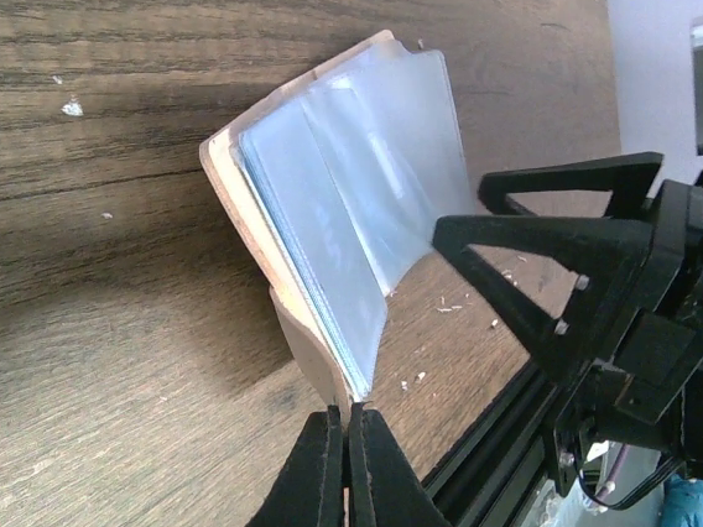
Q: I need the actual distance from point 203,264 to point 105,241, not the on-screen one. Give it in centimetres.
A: About 3.2 centimetres, straight-line.
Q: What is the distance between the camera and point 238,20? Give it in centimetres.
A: Looks like 17.5 centimetres.
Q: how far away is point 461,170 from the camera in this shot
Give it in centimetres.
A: Its depth is about 29.4 centimetres.
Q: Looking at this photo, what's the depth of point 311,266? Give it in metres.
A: The camera is 0.147 metres from point 311,266.
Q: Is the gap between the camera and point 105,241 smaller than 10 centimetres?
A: Nope.
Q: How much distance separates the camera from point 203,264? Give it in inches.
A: It's roughly 6.4 inches from the lens.
